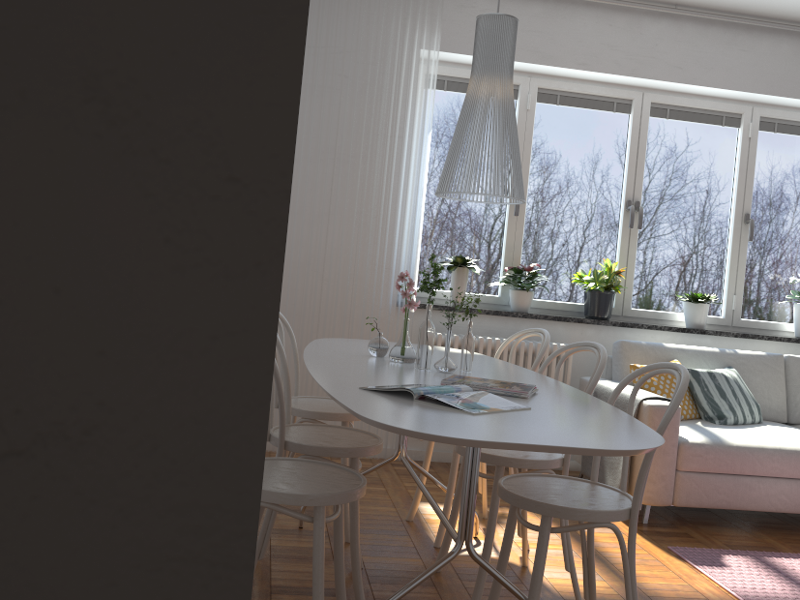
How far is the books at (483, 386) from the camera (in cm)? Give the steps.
Edge pixels: (441, 380), (536, 393)
Real span ≈ 29.9 cm
Span in the image = √((536 - 441)² + (393 - 380)²) = 96 px
Focal length ≈ 860 px
Distance = focal length × real span / span in the image = 860 × 29.9 / 96 = 267.9 cm
